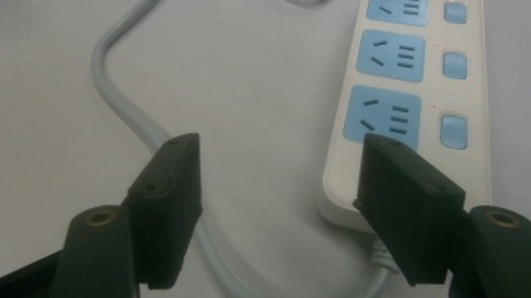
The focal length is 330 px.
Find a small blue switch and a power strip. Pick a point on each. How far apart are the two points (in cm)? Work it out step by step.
Small blue switch: at (453, 137), depth ~ 15.1 cm
Power strip: at (412, 101), depth ~ 16.2 cm
Gap across the image ~ 2.3 cm
Depth gap = 16.2 - 15.1 = 1.1 cm
Distance = sqrt(gap across the image**2 + depth gap**2) = sqrt(2.3**2 + 1.1**2) = 2.5 cm
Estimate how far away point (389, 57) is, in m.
0.176
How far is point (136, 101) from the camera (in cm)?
21.4
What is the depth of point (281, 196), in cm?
17.5
